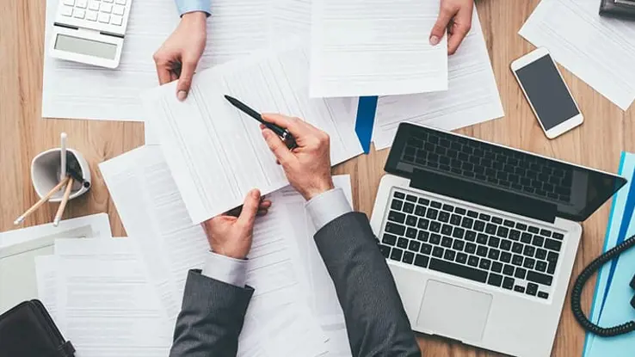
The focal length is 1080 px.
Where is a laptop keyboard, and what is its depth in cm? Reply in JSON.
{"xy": [471, 243], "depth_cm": 164.9}
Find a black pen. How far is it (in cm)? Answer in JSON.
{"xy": [267, 124], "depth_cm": 162.0}
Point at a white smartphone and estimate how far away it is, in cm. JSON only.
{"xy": [546, 93], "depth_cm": 167.8}
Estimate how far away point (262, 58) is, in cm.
166.1
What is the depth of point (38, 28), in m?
1.71
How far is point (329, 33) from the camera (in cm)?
163.7
